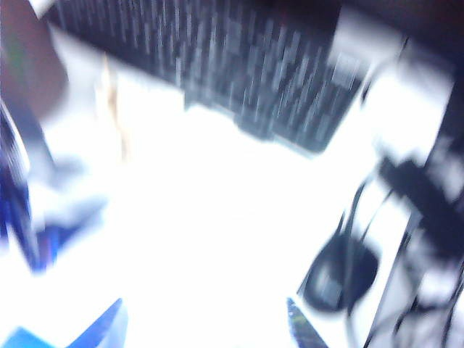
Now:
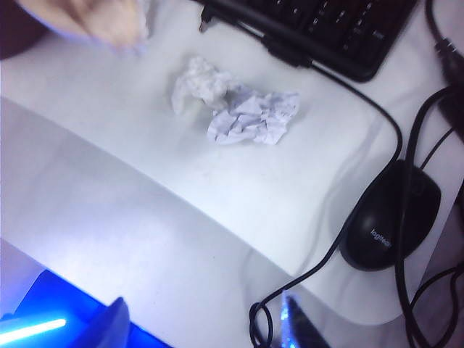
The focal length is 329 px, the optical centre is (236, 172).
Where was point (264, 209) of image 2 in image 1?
[236, 263]
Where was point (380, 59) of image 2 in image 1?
[328, 135]
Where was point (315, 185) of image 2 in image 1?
[280, 241]
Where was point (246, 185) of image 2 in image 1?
[220, 241]
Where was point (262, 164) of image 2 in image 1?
[234, 223]
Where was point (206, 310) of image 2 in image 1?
out of view
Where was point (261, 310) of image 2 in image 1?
out of view
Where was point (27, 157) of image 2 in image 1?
hidden
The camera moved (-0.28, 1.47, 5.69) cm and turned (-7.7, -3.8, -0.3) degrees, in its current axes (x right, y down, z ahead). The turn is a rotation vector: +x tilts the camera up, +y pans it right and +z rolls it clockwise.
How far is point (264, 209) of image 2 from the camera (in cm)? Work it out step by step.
Match in image 1: (236, 263)
Lens distortion: small
Corrected for the turn = (236, 263) rotated by (7.7, 3.8, 0.3) degrees = (257, 217)
Parallax in y = 217 - 209 = 8 px, too small to triangulate
Estimated depth ≈ 32.2 cm
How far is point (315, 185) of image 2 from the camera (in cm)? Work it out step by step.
Match in image 1: (280, 241)
Lens distortion: small
Corrected for the turn = (280, 241) rotated by (7.7, 3.8, 0.3) degrees = (301, 197)
Parallax in x = 301 - 315 = -14 px
Pixels from centre = 301 - 236 = 65 px
Depth = (focal length × move right - pixels from centre × move ahead) / parallax = (329 × (-0.28) - 65 × 5.69) / (-14) = (-92.12 - 369.85) / (-14) = -461.97 / (-14) = 33.0 cm
